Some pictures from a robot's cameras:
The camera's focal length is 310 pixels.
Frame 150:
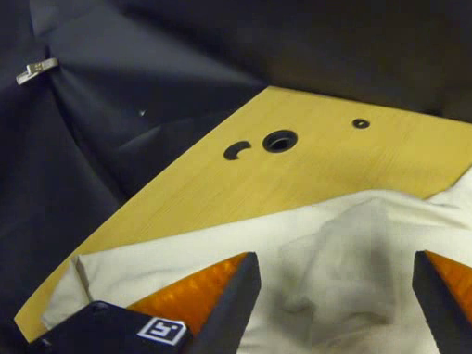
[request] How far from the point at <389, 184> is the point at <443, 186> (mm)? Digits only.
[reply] 66
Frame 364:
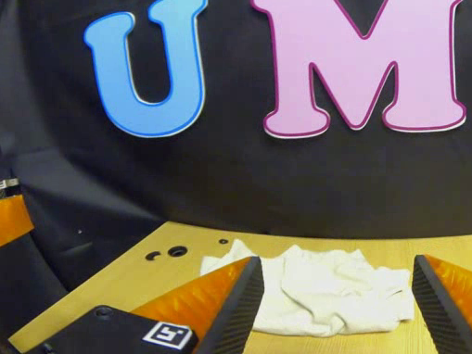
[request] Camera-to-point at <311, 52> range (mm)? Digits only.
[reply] 431
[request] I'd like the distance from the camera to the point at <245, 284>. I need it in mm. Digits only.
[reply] 129
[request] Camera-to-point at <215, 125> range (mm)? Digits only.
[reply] 585
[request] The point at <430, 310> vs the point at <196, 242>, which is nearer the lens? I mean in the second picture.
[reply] point at <430, 310>
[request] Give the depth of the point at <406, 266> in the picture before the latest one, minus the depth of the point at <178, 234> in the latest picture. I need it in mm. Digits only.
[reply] -630
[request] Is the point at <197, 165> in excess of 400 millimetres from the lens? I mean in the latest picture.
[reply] Yes.
